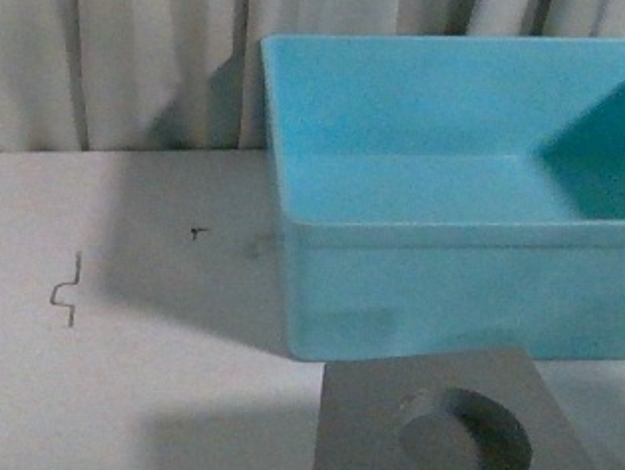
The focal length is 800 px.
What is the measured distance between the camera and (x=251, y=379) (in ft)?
1.454

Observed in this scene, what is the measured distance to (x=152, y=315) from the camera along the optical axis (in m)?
0.476

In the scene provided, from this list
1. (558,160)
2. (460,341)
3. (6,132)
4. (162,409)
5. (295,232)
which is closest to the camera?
(295,232)

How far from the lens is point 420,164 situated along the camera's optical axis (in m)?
0.632

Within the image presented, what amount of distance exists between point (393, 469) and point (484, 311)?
0.152m

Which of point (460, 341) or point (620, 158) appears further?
point (620, 158)

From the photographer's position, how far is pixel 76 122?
1.984 ft

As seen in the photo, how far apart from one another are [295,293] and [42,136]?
298 mm

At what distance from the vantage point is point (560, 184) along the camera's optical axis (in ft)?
2.039

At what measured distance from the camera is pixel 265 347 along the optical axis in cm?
46.2

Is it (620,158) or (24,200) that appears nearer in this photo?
(24,200)

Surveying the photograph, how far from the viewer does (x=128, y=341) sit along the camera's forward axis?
1.501 feet

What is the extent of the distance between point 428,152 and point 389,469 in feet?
1.231

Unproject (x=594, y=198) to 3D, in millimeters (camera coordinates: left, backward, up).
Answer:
(-206, -610, 28)

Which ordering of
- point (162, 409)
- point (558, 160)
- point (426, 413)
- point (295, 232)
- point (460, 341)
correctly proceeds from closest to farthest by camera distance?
point (426, 413)
point (295, 232)
point (162, 409)
point (460, 341)
point (558, 160)

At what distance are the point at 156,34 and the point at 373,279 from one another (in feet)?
0.858

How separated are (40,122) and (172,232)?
0.155m

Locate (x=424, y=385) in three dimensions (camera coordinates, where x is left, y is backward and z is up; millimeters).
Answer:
(-45, -339, -61)

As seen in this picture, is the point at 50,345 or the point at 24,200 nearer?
the point at 50,345

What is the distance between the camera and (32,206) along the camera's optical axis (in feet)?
1.820

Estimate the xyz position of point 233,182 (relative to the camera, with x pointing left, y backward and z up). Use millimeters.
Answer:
(60, -597, 40)

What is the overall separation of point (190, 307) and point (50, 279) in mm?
93

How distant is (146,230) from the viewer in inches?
21.39
